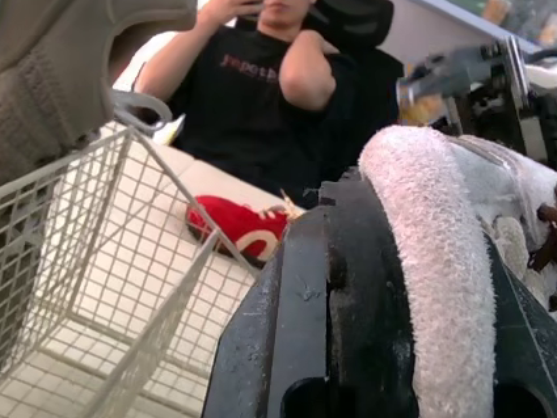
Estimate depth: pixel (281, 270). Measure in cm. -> Its depth is about 7.5 cm.
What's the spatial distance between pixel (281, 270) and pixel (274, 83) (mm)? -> It comes to 1155 mm.
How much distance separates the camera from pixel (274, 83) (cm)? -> Estimated at 119.0 cm.
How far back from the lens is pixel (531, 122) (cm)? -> 21.1 cm.
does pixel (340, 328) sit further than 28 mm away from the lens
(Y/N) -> Y
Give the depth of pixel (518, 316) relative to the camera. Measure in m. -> 0.064 m or so.
